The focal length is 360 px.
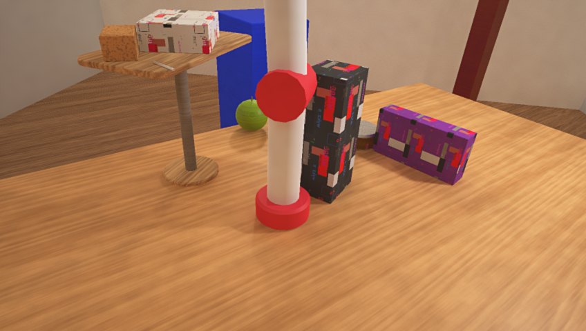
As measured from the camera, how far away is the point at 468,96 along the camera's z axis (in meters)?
2.129

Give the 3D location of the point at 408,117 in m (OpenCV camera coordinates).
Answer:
(0.211, -0.088, 0.656)

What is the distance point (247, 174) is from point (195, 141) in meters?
0.167

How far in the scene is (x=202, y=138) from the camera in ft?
2.439

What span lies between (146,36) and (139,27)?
0.012 m

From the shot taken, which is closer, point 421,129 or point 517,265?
point 517,265

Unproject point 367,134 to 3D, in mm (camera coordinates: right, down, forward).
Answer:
(151, -63, 721)

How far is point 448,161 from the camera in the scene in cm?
62.7

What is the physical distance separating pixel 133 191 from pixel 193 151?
0.374ft

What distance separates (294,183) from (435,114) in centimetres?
58.2

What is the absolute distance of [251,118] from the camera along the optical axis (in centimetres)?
74.7

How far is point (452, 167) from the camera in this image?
2.048 ft

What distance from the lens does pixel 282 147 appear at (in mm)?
459

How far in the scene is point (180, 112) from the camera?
0.567 m

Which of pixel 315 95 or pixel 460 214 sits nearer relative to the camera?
pixel 315 95

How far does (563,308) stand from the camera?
42.0 cm

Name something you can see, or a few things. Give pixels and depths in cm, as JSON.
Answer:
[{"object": "box", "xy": [423, 143], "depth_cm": 64.8}]

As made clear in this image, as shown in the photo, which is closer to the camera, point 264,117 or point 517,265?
point 517,265
